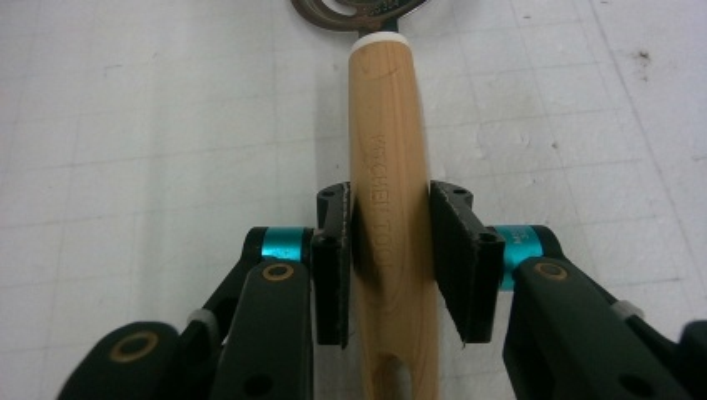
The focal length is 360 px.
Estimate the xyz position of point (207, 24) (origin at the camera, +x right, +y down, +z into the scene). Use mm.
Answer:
(-57, -69, 143)

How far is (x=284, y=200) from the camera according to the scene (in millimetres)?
119

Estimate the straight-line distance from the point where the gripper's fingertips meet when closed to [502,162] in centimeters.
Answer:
4.6

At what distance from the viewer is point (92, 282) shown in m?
0.112

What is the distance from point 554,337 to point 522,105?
0.317ft

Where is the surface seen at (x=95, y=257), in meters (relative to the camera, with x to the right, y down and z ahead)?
(-0.082, 0.019, 0.115)

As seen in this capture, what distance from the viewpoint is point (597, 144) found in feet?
0.401

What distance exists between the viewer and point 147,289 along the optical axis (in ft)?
0.365

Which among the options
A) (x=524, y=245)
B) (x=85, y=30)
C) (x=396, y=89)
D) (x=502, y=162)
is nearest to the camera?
(x=524, y=245)

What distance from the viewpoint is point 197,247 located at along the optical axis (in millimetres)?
115

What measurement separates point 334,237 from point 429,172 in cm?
6.1

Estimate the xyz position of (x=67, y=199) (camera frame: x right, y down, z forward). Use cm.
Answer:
(-9.6, 0.0, 12.1)

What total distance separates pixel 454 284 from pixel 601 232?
0.225 ft

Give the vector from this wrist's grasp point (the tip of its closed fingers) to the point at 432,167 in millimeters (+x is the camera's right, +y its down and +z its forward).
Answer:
(18, -17, 9)

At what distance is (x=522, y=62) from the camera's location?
13.3cm

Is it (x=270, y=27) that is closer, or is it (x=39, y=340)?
(x=39, y=340)

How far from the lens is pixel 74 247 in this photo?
116mm

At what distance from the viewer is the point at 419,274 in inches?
3.26

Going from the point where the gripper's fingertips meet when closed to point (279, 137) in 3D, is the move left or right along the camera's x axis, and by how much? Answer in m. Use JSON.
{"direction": "left", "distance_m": 0.034}

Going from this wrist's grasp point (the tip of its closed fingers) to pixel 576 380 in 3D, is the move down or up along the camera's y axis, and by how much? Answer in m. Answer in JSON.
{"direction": "down", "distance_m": 0.017}

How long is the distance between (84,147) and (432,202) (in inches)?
4.81

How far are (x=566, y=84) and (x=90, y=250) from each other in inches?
6.77

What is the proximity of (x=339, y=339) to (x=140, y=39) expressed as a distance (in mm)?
140

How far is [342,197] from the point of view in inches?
3.37

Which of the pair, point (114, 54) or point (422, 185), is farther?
point (114, 54)

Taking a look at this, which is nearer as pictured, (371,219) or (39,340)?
(371,219)

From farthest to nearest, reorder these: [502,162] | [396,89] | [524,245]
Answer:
1. [502,162]
2. [396,89]
3. [524,245]
